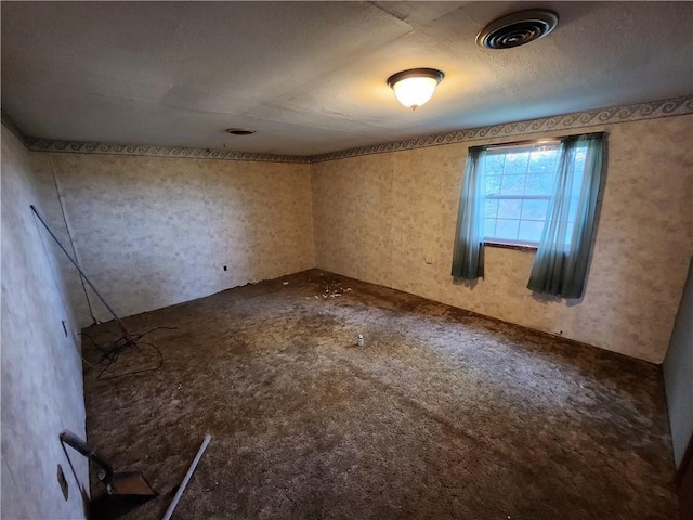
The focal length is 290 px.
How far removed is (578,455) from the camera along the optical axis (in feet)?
5.41

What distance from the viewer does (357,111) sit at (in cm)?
226

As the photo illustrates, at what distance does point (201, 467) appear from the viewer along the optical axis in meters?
1.63

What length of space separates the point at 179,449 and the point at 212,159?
3588 mm

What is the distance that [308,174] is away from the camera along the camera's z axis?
17.1 feet

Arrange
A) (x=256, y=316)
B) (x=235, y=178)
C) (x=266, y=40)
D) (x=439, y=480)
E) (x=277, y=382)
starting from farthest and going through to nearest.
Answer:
(x=235, y=178) > (x=256, y=316) > (x=277, y=382) > (x=439, y=480) > (x=266, y=40)

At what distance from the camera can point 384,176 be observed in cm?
409

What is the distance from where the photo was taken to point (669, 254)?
7.36 ft

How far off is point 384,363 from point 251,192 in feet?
11.1

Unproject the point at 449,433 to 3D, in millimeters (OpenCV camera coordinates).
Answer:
(654, 1100, 1812)

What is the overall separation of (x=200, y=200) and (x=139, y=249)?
1.00 metres

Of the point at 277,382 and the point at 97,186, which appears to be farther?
the point at 97,186

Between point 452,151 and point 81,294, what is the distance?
460cm

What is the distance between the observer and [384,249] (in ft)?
14.3

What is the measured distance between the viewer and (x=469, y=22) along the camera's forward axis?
1.08 metres

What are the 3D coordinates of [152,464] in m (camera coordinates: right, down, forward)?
(-1.13, 1.19, 1.67)

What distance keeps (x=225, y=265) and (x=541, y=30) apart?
437 centimetres

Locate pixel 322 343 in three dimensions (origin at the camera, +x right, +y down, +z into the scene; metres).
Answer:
(-0.25, 0.85, 2.88)

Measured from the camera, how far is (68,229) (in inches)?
125

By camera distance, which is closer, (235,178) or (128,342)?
(128,342)

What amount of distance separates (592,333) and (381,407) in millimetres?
2193

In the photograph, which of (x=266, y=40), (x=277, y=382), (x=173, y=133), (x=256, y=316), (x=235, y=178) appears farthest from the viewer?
(x=235, y=178)
